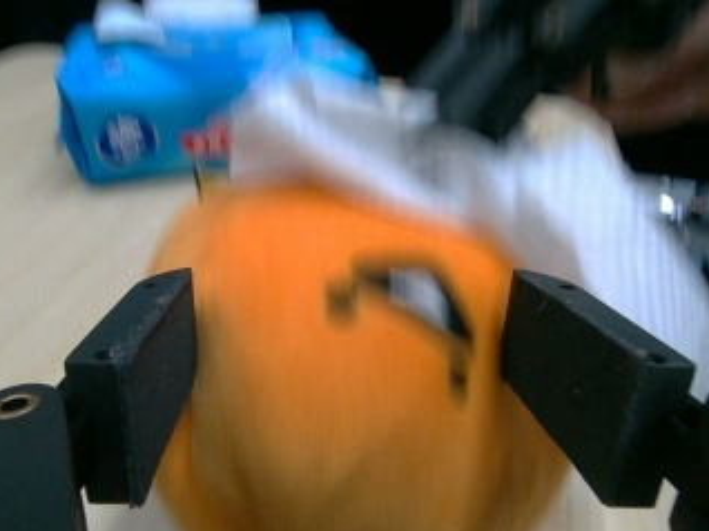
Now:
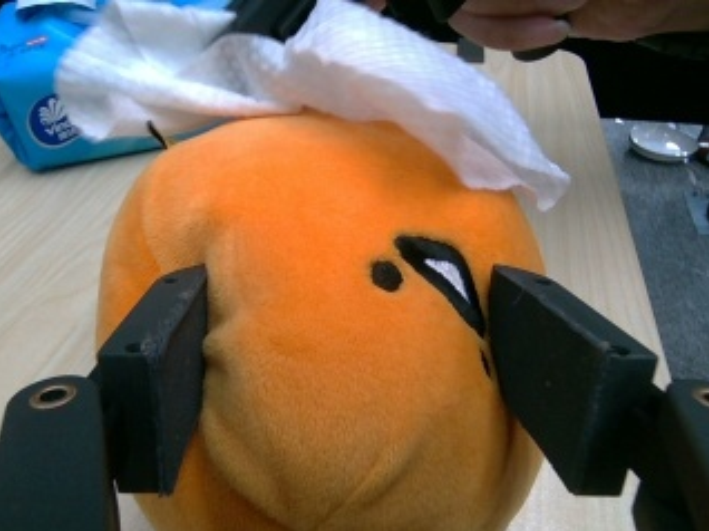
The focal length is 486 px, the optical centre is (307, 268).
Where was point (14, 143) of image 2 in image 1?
[79, 158]
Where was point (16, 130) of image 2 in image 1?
[84, 147]
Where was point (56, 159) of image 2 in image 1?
[117, 173]
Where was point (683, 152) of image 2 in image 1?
[679, 213]
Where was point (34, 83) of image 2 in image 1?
[107, 105]
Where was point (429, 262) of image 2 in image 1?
moved
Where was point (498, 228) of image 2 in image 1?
moved
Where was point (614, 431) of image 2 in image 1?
on the gripper
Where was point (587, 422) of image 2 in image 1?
on the gripper
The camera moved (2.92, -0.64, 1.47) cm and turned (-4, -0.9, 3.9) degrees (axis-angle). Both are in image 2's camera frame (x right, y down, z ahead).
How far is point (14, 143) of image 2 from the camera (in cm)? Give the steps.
Match in image 1: (79, 158)
Lens distortion: small
Without the rotation = (79, 158) rotated by (4, 0.9, -3.9) degrees = (76, 138)
Parallax in x = 76 - 14 = 62 px
Pixels from centre = 76 - 307 = -231 px
Depth = (focal length * move right - pixels from centre * move ahead) / parallax = (486 * 2.92 - (-231) * 1.47) / 62 = (1419.12 - (-339.57)) / 62 = 1758.69 / 62 = 28.4 cm
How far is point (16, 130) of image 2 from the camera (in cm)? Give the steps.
Match in image 1: (84, 147)
Lens distortion: small
Without the rotation = (84, 147) rotated by (4, 0.9, -3.9) degrees = (80, 127)
Parallax in x = 80 - 16 = 64 px
Pixels from centre = 80 - 307 = -227 px
Depth = (focal length * move right - pixels from centre * move ahead) / parallax = (486 * 2.92 - (-227) * 1.47) / 64 = (1419.12 - (-333.69)) / 64 = 1752.81 / 64 = 27.4 cm
